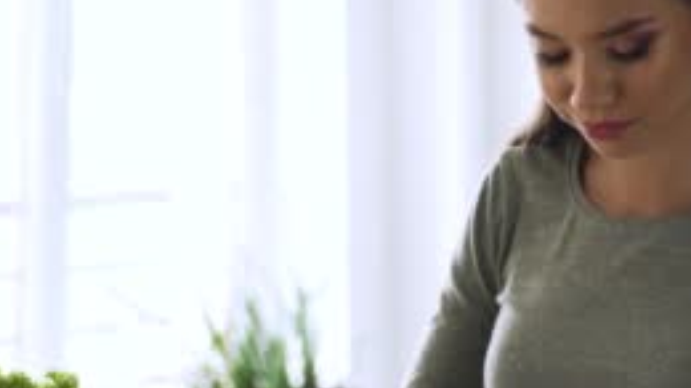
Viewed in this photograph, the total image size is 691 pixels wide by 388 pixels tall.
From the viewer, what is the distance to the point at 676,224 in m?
2.06

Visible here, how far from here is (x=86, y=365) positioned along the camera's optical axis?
611 centimetres

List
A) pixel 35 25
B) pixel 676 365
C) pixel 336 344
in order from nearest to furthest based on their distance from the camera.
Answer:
pixel 676 365 < pixel 35 25 < pixel 336 344

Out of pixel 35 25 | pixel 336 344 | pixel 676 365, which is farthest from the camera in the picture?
pixel 336 344

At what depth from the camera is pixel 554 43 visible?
1.97 meters

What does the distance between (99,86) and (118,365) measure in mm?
783

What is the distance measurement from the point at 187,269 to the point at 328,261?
52 centimetres

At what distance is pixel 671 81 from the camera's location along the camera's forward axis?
6.52 feet

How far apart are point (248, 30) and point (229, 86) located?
173mm

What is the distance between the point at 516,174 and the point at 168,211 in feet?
13.9

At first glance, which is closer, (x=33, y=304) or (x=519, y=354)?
(x=519, y=354)

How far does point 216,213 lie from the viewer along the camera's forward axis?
21.2ft

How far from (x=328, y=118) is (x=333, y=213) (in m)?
0.29

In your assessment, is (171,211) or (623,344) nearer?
(623,344)

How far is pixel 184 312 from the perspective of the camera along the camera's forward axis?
6.39m

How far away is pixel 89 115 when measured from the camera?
20.1 feet

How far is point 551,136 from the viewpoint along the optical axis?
221cm

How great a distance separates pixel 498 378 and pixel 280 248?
448 cm

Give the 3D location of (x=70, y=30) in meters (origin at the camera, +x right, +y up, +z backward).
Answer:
(-0.71, 0.42, -5.76)

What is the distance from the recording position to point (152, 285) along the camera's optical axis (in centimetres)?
635

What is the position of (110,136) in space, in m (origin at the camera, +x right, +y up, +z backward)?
(-0.65, 0.16, -6.18)

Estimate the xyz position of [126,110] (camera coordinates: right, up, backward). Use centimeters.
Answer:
(-61, 23, -622)
